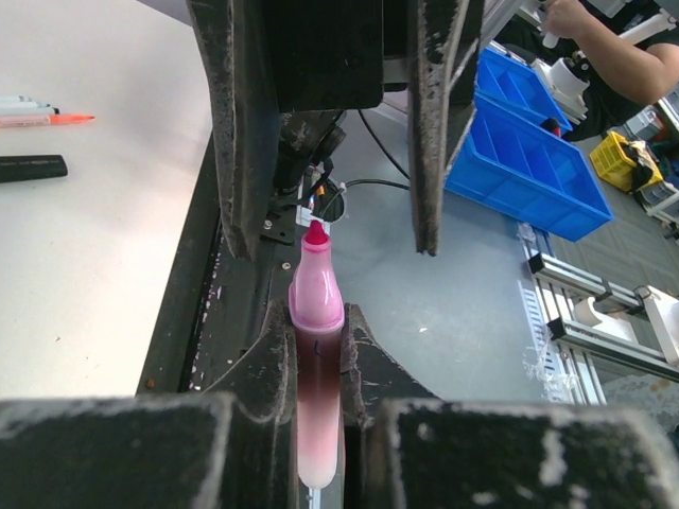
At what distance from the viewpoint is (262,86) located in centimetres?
14.1

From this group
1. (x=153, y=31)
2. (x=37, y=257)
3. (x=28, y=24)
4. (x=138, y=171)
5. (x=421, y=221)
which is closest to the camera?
(x=421, y=221)

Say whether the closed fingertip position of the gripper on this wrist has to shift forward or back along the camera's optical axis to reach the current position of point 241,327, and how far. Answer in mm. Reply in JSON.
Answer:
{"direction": "forward", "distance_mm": 290}

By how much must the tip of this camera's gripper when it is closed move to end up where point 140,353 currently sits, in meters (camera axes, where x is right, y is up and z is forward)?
(-0.165, -0.067, 0.235)

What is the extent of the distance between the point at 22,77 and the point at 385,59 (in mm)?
482

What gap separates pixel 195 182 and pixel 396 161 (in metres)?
0.338

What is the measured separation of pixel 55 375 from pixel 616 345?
0.768m

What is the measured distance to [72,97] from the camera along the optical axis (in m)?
0.492

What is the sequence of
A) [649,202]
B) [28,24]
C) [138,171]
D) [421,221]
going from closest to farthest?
1. [421,221]
2. [138,171]
3. [28,24]
4. [649,202]

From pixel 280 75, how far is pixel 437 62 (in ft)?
0.230

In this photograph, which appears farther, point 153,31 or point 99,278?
point 153,31

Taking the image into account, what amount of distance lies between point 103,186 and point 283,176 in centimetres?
19.0

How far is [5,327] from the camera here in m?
0.343

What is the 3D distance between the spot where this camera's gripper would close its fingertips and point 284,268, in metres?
0.360

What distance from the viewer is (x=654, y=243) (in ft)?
11.570

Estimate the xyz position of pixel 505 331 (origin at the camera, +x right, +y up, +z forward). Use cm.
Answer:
(23.3, -10.8, 64.4)

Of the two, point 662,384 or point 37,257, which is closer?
point 37,257

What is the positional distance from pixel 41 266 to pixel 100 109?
0.211 m

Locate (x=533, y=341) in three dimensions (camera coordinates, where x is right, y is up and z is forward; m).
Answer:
(0.280, -0.127, 0.665)

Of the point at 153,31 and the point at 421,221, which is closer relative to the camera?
the point at 421,221

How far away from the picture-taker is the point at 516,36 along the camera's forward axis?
1.441 metres

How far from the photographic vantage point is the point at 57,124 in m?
0.464

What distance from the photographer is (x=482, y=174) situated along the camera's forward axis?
2.407 ft

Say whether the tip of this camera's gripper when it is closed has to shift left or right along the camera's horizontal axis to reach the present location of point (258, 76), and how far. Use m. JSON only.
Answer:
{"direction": "left", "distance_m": 0.019}

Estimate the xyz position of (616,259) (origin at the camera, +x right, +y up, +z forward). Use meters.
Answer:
(1.809, -0.032, 3.002)

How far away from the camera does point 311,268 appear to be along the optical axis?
0.379 ft

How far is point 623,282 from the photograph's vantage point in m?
2.846
